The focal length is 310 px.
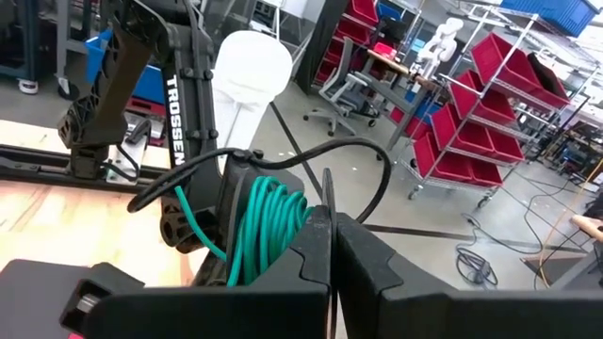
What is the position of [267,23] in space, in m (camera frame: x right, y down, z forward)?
(-0.516, -2.144, 4.381)

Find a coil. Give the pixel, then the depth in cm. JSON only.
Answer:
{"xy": [266, 226], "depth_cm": 11.7}

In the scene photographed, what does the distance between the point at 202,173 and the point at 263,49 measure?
1520mm

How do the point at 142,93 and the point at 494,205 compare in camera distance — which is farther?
the point at 494,205

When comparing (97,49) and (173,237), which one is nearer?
(173,237)

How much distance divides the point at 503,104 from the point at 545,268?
151.9 cm

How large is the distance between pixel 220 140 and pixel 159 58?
1.823 metres

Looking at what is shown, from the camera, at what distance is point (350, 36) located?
3.984 metres

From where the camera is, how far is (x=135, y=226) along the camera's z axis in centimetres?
51.9

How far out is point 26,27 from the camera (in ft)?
6.063

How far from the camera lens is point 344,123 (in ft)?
12.279

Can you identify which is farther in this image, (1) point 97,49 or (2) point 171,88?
(1) point 97,49

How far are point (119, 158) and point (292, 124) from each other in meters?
2.848

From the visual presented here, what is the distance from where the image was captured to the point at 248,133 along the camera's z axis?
2.107m

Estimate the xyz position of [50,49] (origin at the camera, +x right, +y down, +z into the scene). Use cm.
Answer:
(-178.3, -86.2, 212.8)

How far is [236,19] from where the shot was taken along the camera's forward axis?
133.26 inches

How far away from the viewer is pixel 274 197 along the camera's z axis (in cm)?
12.3

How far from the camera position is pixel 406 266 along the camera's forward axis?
6.6 cm
